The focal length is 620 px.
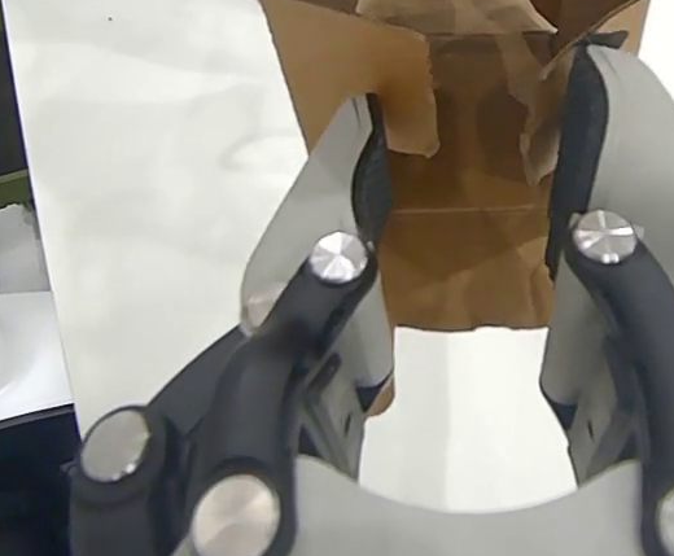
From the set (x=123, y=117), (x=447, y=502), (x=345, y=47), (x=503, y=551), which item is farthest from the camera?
(x=123, y=117)

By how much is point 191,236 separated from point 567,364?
13.90 inches

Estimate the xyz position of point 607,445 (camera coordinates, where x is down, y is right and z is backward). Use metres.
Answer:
(0.021, 0.031, -0.077)

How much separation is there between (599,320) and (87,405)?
34.8cm

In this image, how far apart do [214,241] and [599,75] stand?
341mm

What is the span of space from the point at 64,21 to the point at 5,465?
1.297 feet

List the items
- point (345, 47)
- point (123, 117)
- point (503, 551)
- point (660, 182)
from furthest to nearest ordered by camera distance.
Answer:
point (123, 117) > point (345, 47) > point (660, 182) > point (503, 551)

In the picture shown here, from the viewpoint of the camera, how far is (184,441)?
0.08m

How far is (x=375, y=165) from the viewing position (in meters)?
0.11

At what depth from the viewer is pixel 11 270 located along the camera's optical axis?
1.03 metres

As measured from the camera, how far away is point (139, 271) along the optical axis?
0.41 metres

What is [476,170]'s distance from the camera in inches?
5.17

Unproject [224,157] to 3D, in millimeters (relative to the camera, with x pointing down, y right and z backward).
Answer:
(-81, -80, -437)

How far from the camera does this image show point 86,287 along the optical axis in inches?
15.99

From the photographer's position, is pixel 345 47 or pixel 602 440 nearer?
pixel 602 440

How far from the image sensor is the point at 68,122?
44.6 centimetres

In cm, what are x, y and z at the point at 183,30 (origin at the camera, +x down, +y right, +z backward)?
(-18.5, -12.4, -47.6)

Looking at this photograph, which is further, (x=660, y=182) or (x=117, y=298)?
(x=117, y=298)

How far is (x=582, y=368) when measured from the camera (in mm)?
85

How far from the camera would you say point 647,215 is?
0.09m

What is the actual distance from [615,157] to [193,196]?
36.4 centimetres

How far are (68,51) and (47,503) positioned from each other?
42.6 cm

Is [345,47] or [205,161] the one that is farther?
[205,161]
